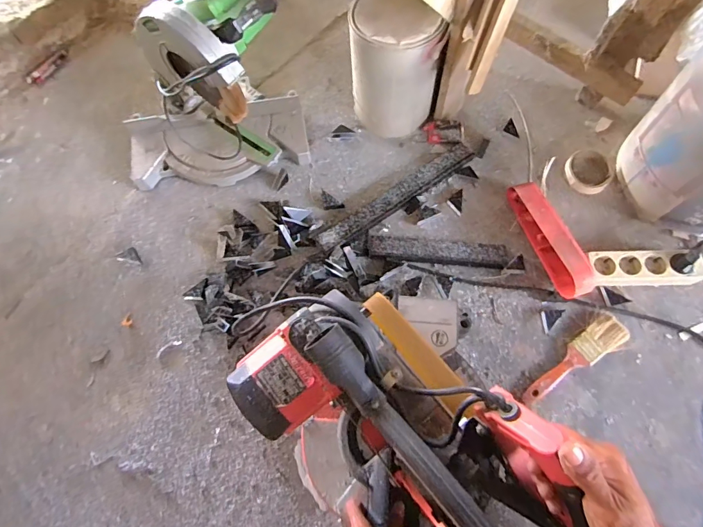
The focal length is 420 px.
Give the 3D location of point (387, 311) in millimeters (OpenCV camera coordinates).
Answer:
(44, 59, 513)

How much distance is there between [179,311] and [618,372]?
0.787 metres

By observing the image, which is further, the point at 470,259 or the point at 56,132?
the point at 56,132

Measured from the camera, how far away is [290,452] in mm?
692

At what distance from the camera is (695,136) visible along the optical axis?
24.97 inches

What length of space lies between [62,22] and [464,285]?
42.12 inches

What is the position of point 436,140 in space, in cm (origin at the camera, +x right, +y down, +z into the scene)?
(18.1, -26.3, 88.4)

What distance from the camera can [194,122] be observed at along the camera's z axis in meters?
0.871

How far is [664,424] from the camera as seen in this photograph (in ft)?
2.225

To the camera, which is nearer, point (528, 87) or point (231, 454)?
point (231, 454)

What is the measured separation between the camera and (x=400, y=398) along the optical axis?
48.1 cm

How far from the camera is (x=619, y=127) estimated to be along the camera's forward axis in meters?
0.888

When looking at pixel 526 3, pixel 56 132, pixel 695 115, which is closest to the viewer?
pixel 695 115

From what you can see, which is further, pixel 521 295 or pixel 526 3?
pixel 526 3

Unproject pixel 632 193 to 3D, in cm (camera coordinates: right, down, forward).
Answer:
(54.2, -13.5, 80.2)

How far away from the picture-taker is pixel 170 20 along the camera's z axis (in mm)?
627

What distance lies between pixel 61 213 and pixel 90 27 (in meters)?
0.491

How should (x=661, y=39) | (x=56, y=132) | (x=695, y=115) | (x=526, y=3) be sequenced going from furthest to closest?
1. (x=526, y=3)
2. (x=56, y=132)
3. (x=661, y=39)
4. (x=695, y=115)

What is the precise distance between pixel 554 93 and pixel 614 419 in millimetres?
683

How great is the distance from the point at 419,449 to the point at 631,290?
1.941ft

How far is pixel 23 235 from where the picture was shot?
2.756 feet

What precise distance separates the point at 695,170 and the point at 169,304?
936 mm

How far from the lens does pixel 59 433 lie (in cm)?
71.8
